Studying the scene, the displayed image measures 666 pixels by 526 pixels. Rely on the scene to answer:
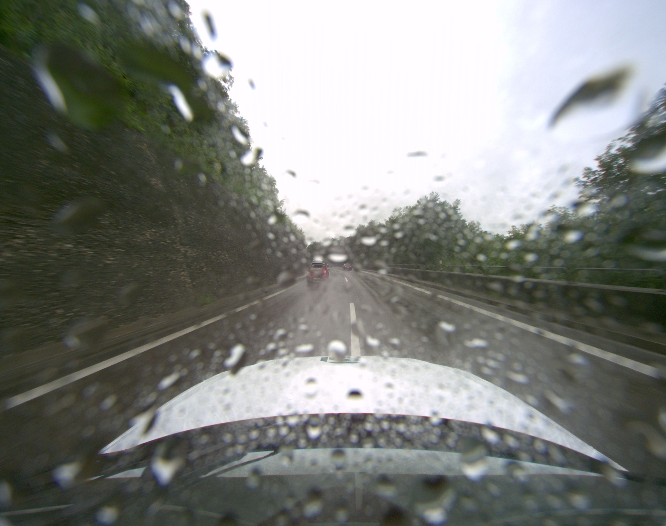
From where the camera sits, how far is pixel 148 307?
22.4ft

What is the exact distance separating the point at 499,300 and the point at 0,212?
40.2 feet

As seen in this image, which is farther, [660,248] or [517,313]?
[660,248]

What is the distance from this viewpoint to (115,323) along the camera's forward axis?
5.72 metres

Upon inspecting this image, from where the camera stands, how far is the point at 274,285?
17.4 m

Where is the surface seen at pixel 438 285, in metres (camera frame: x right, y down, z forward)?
(5.50, 1.30, 13.60)

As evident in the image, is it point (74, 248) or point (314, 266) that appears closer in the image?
point (74, 248)

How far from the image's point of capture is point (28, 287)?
176 inches

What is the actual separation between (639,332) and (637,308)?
2.28 feet

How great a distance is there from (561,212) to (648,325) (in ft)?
45.4

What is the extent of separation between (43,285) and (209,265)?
5785mm

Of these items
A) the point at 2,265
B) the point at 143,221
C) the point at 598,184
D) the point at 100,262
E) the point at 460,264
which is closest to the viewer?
the point at 2,265

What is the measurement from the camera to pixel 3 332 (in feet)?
13.1

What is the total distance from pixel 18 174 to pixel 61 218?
0.96m

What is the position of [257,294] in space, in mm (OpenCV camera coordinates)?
(-4081, 1642, 12608)

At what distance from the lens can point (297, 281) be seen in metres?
18.6

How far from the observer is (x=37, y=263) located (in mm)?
4721

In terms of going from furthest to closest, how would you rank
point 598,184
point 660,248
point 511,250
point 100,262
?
point 511,250, point 598,184, point 660,248, point 100,262

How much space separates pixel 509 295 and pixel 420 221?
98.8ft

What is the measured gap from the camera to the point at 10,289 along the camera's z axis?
13.9 feet

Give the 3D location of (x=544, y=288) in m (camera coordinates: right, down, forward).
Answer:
(5.93, 0.77, 7.15)

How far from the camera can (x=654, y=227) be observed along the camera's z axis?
9934mm
